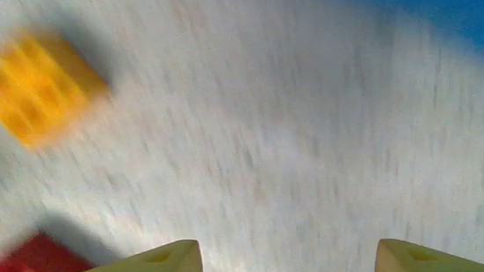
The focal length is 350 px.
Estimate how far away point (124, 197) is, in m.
0.148
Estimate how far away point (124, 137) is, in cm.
14.3
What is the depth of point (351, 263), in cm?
15.3
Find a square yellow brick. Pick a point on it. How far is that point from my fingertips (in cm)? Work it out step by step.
Where the fingertips would meet: pixel (288, 257), depth ≈ 9.3 cm
Square yellow brick: pixel (47, 81), depth ≈ 11.9 cm
Forward = object depth - fingertip depth = 11.9 - 9.3 = 2.6 cm
Right of the fingertips ≈ -8.3 cm
Down from the fingertips ≈ -5.1 cm
Distance = √(forward² + right² + down²) = √(2.6² + (-8.3)² + (-5.1)²) = 10.1 cm
